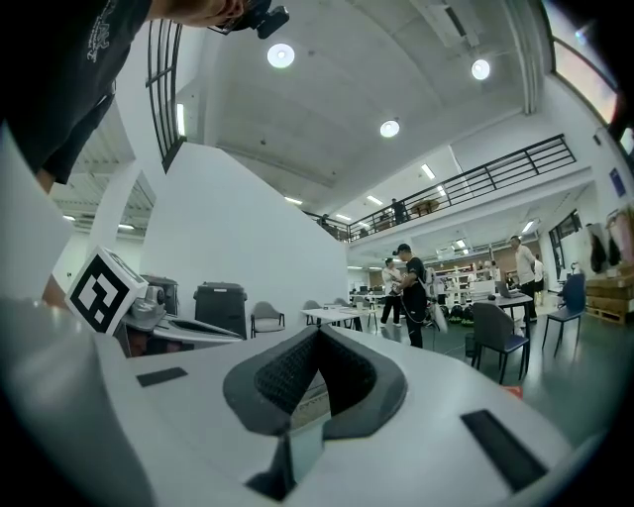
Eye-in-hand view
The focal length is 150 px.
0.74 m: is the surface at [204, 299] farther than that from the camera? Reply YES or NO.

YES

